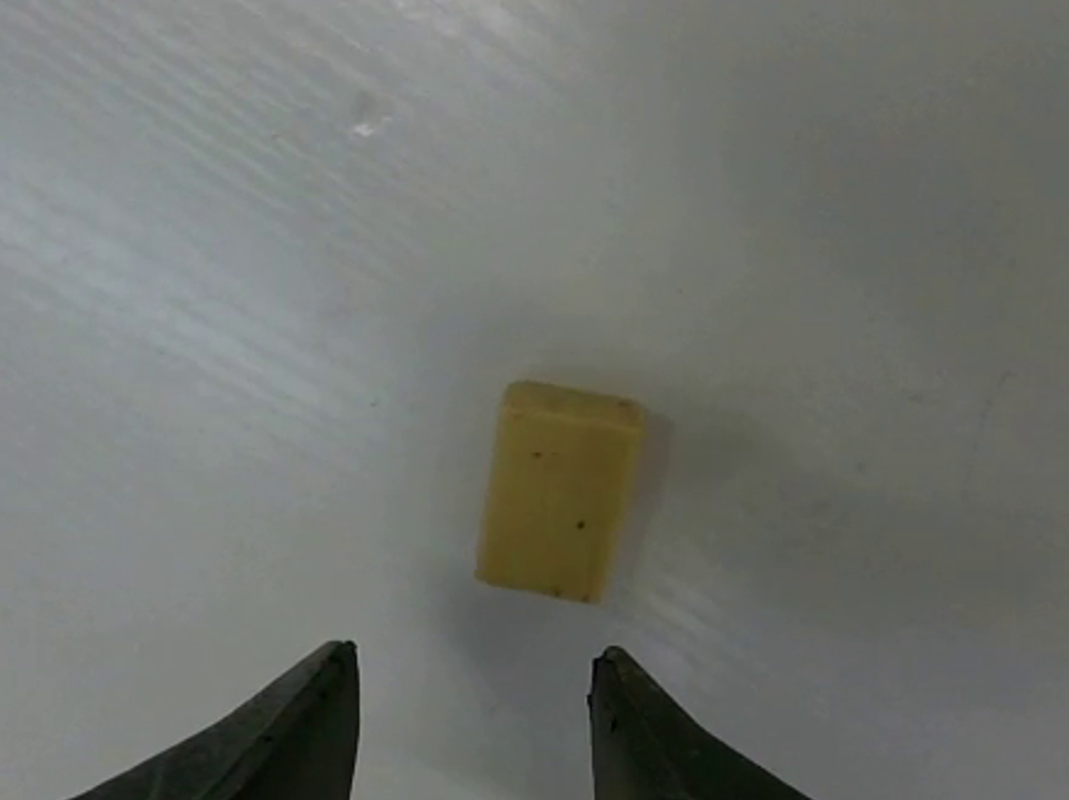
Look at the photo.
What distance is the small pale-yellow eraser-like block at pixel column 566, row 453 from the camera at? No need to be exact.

Around 15 cm

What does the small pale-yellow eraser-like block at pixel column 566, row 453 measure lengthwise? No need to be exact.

Around 3 cm

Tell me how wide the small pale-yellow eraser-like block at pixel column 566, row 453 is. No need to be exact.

Around 2 cm

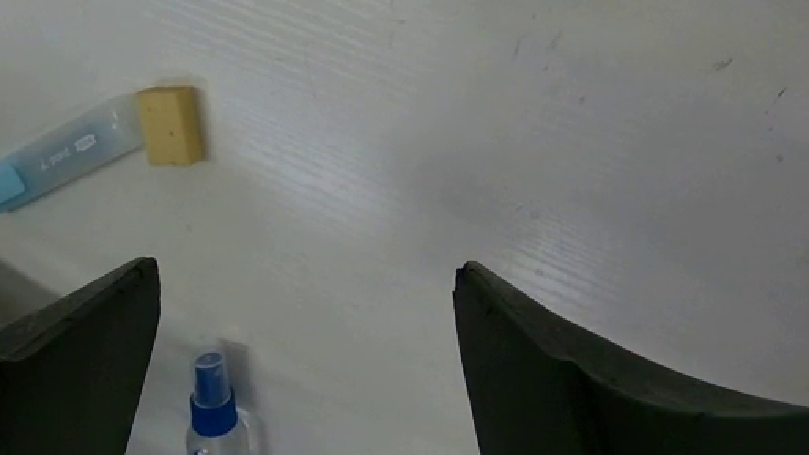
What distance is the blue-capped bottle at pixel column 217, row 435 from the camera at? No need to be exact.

Around 30 cm

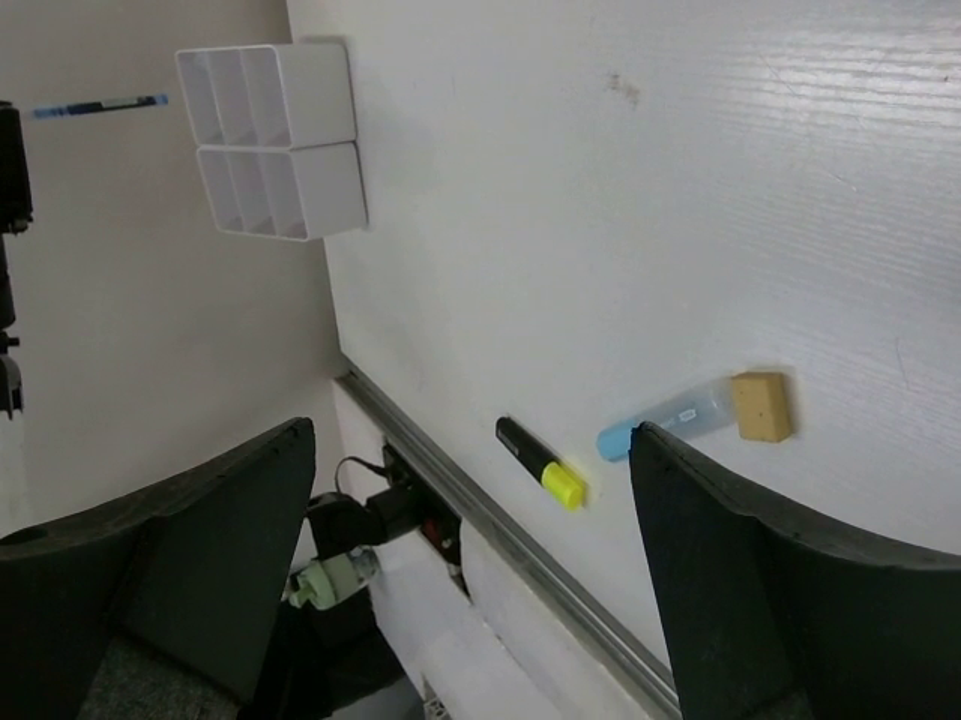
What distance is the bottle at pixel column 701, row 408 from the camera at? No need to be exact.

Around 32 cm

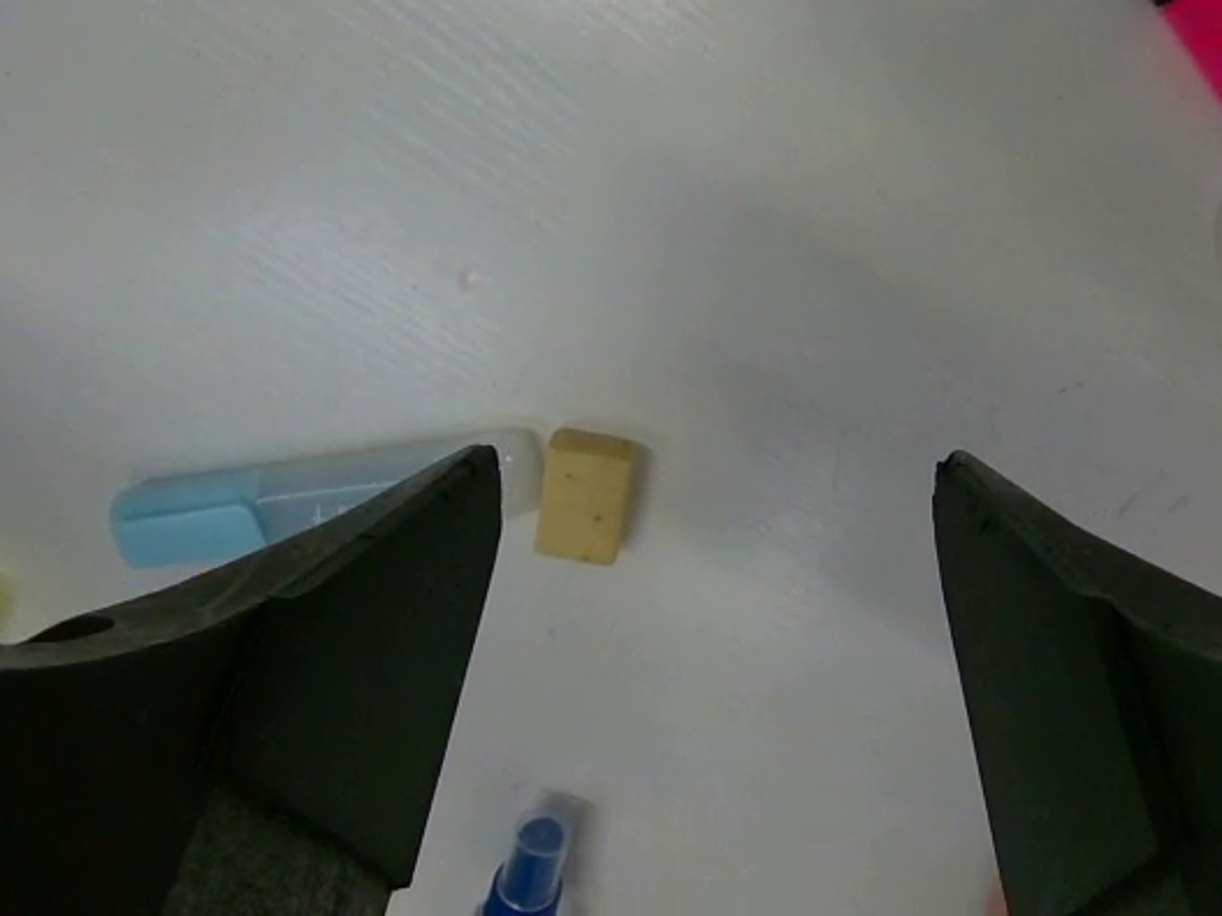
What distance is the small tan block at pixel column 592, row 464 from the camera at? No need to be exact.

Around 23 cm

